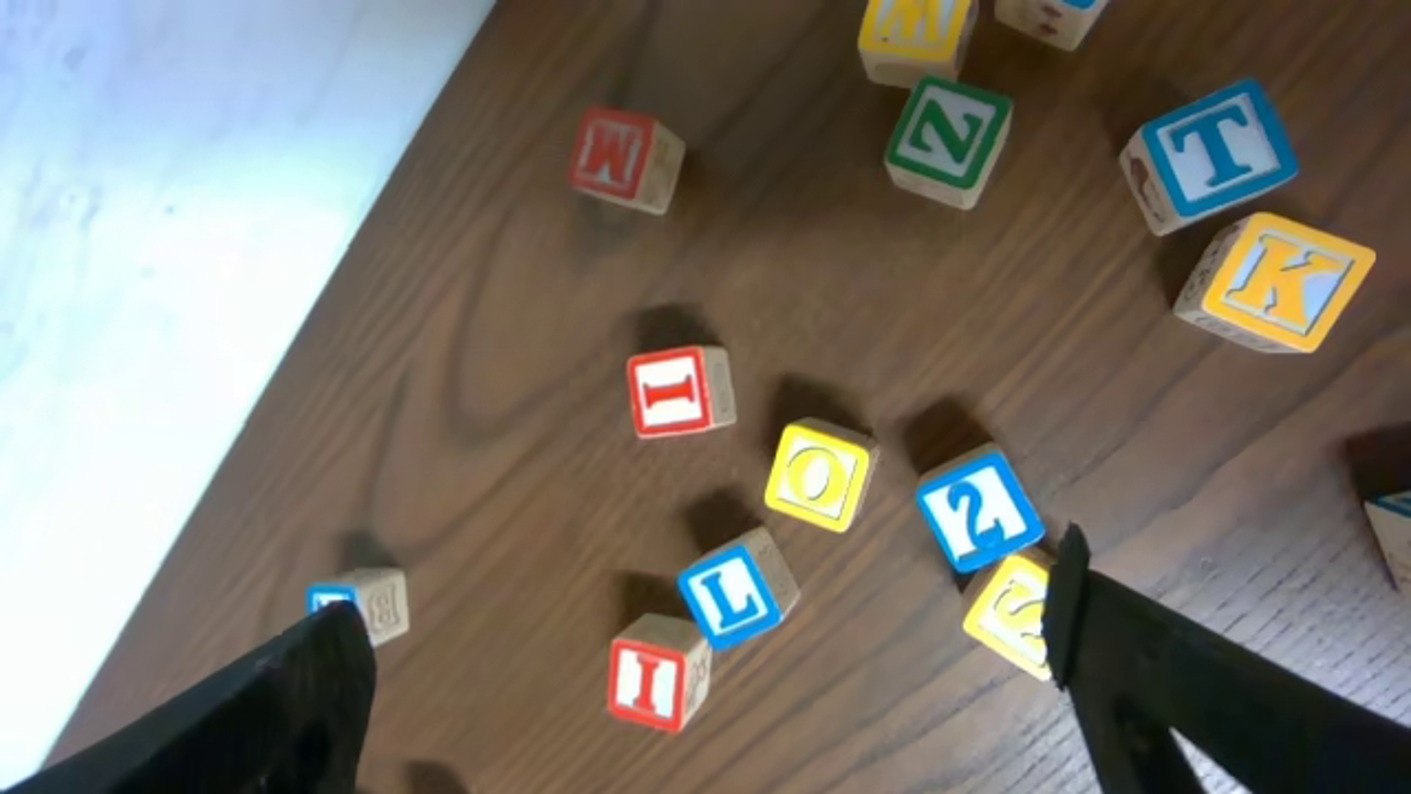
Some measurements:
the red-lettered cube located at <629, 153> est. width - 40 millimetres
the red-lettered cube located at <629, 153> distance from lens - 260 millimetres
